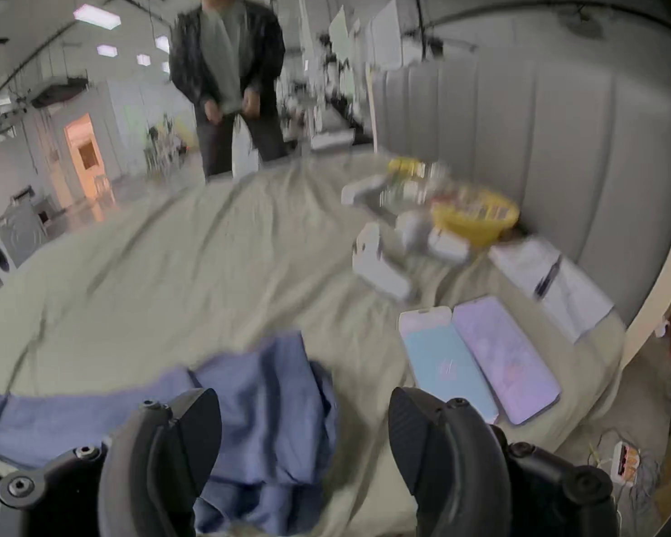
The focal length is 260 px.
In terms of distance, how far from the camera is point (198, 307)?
34.2 cm

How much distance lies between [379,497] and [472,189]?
0.54m

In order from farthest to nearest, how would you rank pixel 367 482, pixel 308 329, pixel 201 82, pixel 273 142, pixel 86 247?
pixel 273 142, pixel 201 82, pixel 86 247, pixel 308 329, pixel 367 482

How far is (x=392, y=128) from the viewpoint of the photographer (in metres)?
0.88

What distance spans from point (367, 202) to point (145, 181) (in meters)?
5.84

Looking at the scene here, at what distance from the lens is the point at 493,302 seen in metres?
0.31

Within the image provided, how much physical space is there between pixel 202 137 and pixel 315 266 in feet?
3.67

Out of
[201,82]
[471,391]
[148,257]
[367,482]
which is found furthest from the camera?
[201,82]

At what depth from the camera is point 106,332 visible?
29.6 cm

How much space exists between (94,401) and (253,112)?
4.020 feet

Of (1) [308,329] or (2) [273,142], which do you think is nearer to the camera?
(1) [308,329]

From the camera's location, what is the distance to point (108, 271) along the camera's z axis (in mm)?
448

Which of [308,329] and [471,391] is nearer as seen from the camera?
[471,391]

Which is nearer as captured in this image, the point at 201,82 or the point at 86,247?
the point at 86,247

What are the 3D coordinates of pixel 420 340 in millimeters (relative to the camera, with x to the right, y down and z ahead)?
(97, 81, 276)

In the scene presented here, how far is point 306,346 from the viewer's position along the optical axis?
284 mm

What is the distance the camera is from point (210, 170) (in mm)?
1184

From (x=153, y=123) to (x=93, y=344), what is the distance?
759.1 centimetres

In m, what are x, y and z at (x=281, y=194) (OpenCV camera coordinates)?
(-0.146, -0.207, 0.685)

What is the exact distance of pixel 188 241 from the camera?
0.52 meters

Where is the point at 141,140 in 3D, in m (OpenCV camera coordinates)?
(-5.033, -3.534, 4.970)

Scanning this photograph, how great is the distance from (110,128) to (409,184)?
25.439 feet

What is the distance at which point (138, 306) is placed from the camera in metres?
0.35
